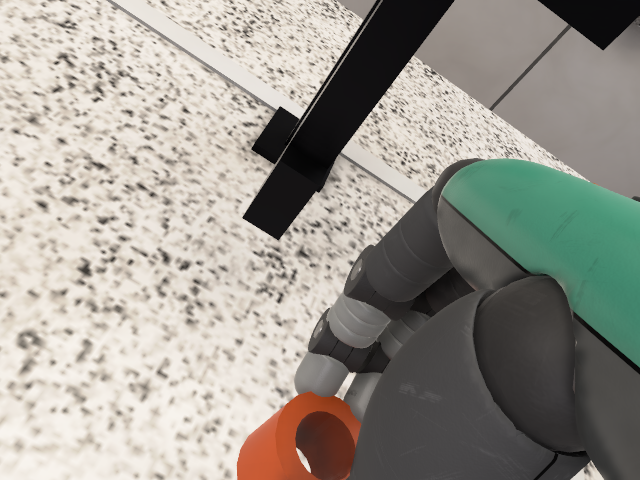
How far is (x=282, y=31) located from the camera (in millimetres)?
715

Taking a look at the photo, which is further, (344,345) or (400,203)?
(400,203)

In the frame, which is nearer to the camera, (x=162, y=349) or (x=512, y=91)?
(x=162, y=349)

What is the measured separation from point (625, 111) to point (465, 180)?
3.166m

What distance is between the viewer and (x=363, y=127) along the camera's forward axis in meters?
0.675

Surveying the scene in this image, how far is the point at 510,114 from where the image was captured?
3.005 meters

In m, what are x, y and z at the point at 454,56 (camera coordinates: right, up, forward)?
(0.702, 0.957, 2.885)

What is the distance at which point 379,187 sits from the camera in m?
0.616

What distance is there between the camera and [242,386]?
1.274 feet

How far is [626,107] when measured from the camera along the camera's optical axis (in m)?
2.824

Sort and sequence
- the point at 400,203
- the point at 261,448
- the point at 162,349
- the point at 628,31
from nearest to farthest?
the point at 261,448
the point at 162,349
the point at 400,203
the point at 628,31

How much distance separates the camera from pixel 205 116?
0.539m

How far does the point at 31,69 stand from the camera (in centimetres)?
46.4

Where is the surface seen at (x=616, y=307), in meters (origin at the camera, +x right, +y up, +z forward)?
(0.043, -0.010, 0.080)

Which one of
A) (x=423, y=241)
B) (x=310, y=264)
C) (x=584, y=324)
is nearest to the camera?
(x=584, y=324)

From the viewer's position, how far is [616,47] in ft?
8.723

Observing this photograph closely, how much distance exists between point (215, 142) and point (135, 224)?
136mm

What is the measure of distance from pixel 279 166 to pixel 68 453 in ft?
0.675

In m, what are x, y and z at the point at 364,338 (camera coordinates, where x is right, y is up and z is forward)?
(0.017, -0.037, 0.208)

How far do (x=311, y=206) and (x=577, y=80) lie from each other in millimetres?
2729

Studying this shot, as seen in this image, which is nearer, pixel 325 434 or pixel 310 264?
pixel 325 434

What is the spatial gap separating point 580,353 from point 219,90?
54.1 cm

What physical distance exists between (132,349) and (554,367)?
0.325 meters
